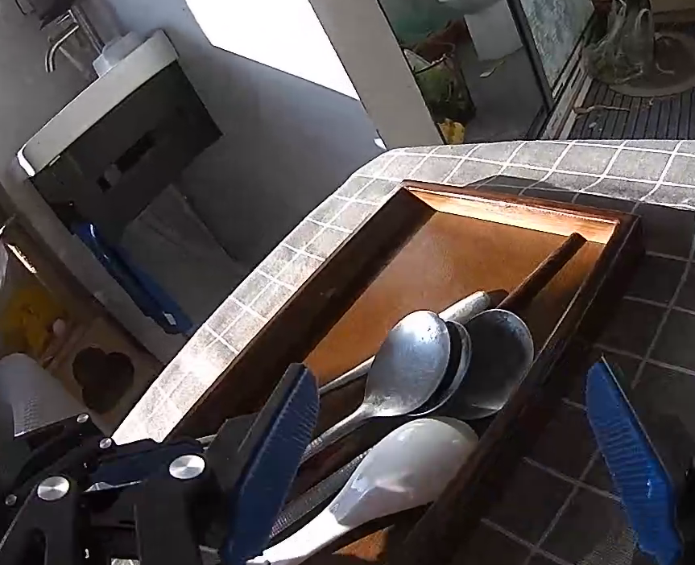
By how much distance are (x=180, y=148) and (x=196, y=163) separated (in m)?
0.218

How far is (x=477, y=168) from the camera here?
0.366 metres

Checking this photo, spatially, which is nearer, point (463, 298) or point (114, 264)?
point (463, 298)

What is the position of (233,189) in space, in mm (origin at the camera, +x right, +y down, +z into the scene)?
(-273, -210, 1127)

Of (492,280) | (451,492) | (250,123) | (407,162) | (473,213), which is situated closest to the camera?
(451,492)

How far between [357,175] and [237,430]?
388 millimetres

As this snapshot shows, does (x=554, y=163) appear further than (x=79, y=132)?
No

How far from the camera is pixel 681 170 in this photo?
9.92 inches

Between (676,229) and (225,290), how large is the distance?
3.774 feet

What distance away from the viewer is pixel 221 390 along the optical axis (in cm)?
29.5

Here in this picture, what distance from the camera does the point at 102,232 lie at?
33.46 inches

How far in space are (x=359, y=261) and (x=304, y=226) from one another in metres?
0.121

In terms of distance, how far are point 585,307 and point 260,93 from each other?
0.736 metres

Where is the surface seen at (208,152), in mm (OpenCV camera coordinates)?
(-321, -282, 1062)

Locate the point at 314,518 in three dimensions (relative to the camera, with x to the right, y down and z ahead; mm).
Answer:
(-19, 108, 210)

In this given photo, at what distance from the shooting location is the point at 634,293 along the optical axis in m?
0.219

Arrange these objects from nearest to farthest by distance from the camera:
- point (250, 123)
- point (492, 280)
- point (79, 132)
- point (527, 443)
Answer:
point (527, 443), point (492, 280), point (79, 132), point (250, 123)

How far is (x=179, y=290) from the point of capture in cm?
114.7

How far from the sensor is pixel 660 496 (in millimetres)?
65

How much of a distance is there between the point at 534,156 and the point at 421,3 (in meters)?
2.460

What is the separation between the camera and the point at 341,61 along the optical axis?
0.645 meters

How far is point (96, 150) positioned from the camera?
798 mm

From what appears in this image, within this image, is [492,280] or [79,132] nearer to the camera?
[492,280]
